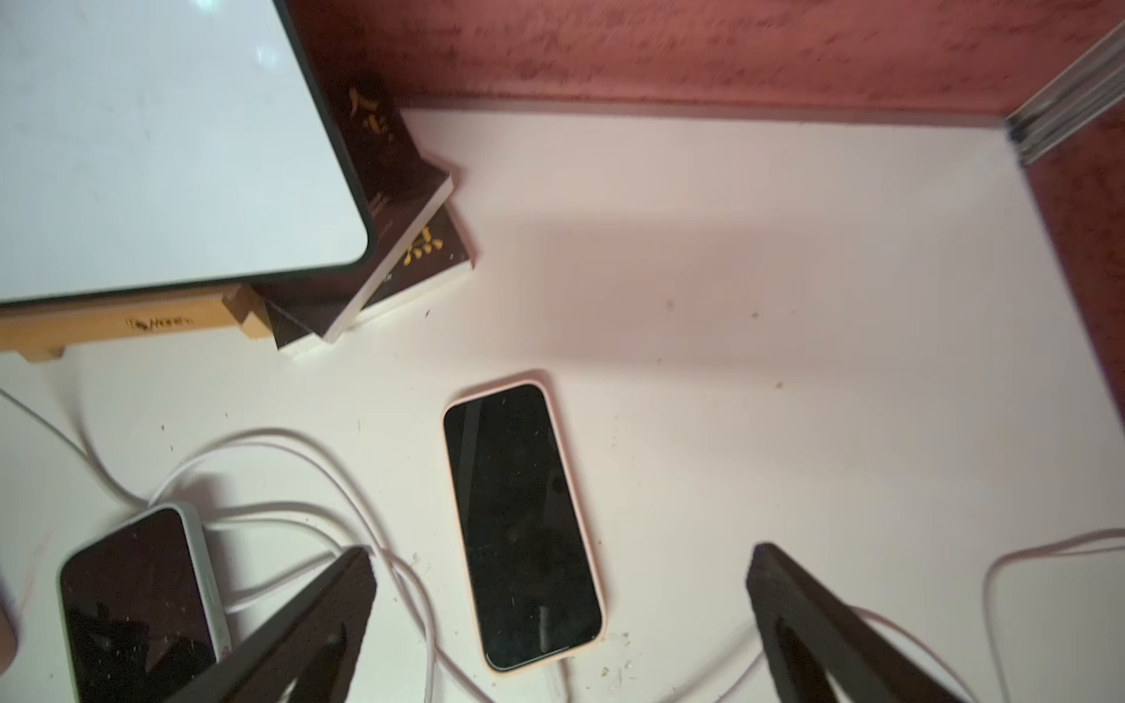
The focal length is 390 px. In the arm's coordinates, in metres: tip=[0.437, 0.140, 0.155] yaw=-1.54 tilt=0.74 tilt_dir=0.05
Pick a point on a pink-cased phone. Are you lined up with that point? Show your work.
Pink-cased phone: at (522, 525)
Spot straight below the gripper: (562, 506)
Gap right in the image: about -0.025 m
Gap up in the image: about -0.011 m
Image right, in the arm's axes = (cos(yaw), sin(yaw)) = (cos(-1.54), sin(-1.54)) = (0.031, -1.000)
Image up, in the arm's axes = (-sin(yaw), cos(yaw)) = (1.000, 0.031)
Move = gap right * image right + gap up * image up = -0.025 * (0.031, -1.000) + (-0.011) * (1.000, 0.031) = (-0.012, 0.025) m
Goal = tip + move = (0.437, 0.140) + (-0.012, 0.025) = (0.425, 0.165) m
Length of the move = sqrt((-0.012)^2 + 0.025^2) = 0.028 m
Lined up (within 0.02 m)? 0.028 >= 0.02, so no
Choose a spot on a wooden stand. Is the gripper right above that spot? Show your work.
Wooden stand: at (121, 322)
Spot straight below the gripper: (562, 506)
Gap right in the image: about -0.271 m
Gap up in the image: about 0.099 m
Image right, in the arm's axes = (cos(yaw), sin(yaw)) = (cos(-1.54), sin(-1.54)) = (0.031, -1.000)
Image up, in the arm's axes = (-sin(yaw), cos(yaw)) = (1.000, 0.031)
Move = gap right * image right + gap up * image up = -0.271 * (0.031, -1.000) + 0.099 * (1.000, 0.031) = (0.091, 0.274) m
Goal = tip + move = (0.437, 0.140) + (0.091, 0.274) = (0.528, 0.414) m
Length of the move = sqrt(0.091^2 + 0.274^2) = 0.289 m
Lined up (within 0.02 m)? 0.289 >= 0.02, so no
